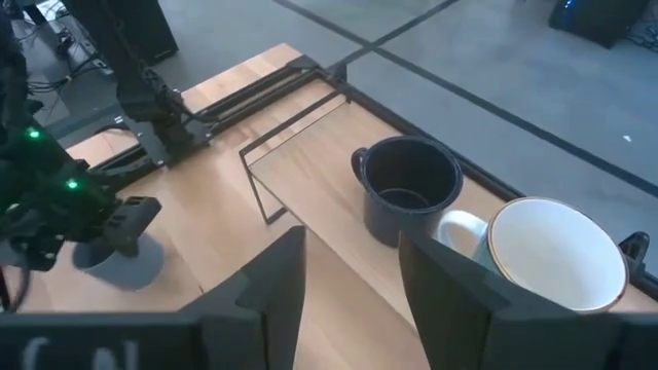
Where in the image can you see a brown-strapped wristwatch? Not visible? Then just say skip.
skip
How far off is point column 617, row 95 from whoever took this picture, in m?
1.996
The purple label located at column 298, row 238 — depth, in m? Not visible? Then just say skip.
skip
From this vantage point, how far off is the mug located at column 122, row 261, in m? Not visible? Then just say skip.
0.438
